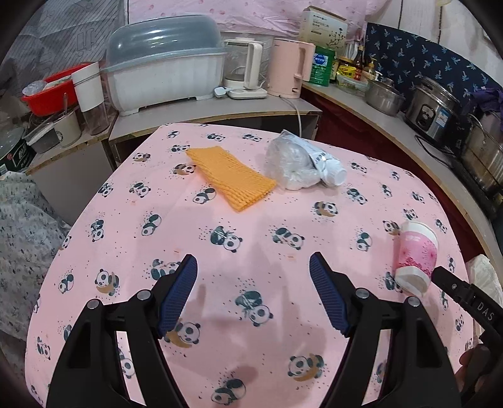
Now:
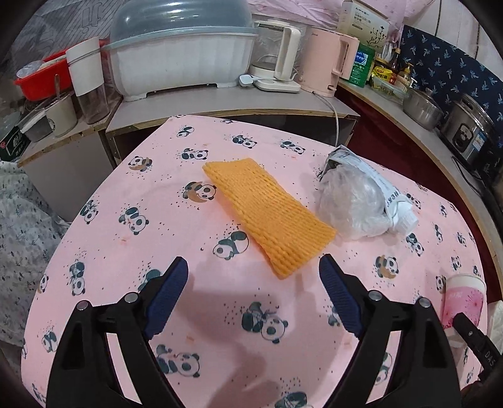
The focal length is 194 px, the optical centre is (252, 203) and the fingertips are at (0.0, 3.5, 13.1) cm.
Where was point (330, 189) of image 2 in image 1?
[271, 156]
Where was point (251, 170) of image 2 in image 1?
[219, 152]
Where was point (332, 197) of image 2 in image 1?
[271, 161]
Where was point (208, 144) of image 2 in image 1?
[189, 141]
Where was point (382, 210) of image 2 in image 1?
[310, 166]
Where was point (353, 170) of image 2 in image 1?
[283, 141]
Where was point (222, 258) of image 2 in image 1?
[198, 203]
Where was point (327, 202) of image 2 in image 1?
[269, 165]
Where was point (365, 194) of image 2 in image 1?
[290, 154]
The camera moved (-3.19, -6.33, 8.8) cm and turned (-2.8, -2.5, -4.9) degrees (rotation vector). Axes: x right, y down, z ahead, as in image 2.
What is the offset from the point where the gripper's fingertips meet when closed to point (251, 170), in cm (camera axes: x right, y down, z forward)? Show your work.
In image 1: (219, 152)
Lens distortion: too large to triangulate
Estimated depth ~ 20.7 cm
Right of the camera = (x - centre x) * depth / focal length = (251 - 252) * 20.7 / 194 = -0.1 cm
Down from the camera = (y - centre y) * depth / focal length = (170 - 203) * 20.7 / 194 = -3.5 cm
From the fingertips = (right, down, depth) - fingertips = (-0.1, -3.5, 20.7) - (0.0, 3.5, 13.1) = (-0.1, -7.0, 7.6) cm
Would closing now pinch that exact spot? no
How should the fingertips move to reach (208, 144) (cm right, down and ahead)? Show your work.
In image 1: (189, 141)
Lens distortion: too large to triangulate
Estimated depth ~ 25.8 cm
Right of the camera ~ -6.2 cm
Down from the camera ~ -8.3 cm
From the fingertips = (right, down, depth) - fingertips = (-6.2, -8.3, 25.8) - (0.0, 3.5, 13.1) = (-6.2, -11.8, 12.7) cm
Would closing now pinch that exact spot? no
